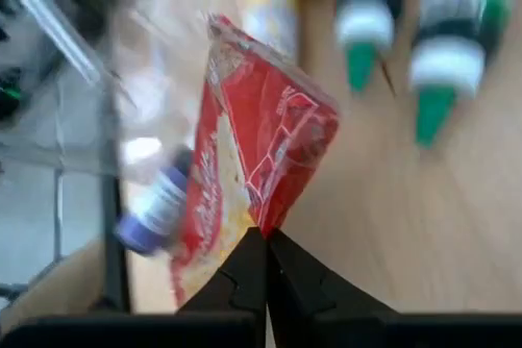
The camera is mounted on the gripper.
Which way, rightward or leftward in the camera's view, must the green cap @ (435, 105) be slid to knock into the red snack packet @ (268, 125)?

leftward

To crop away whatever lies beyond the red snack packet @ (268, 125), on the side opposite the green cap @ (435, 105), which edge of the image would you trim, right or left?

left

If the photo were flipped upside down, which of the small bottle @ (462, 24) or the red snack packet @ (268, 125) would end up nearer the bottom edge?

the small bottle

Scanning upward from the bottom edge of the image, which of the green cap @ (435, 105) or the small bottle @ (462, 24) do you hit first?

the green cap

